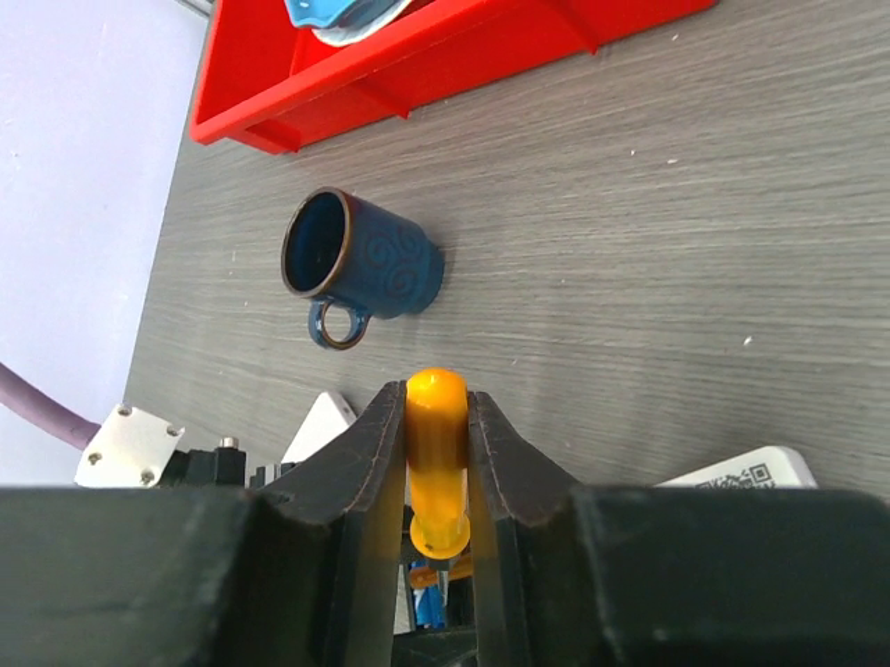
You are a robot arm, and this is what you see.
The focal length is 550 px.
Q: From where this photo was taken, how far away is the dark blue mug?
A: 17.0 inches
B: 26.2 inches
C: 11.1 inches
A: C
Q: Can the hand, opened 7 inches, get around the dark blue mug?
A: No
B: Yes
A: B
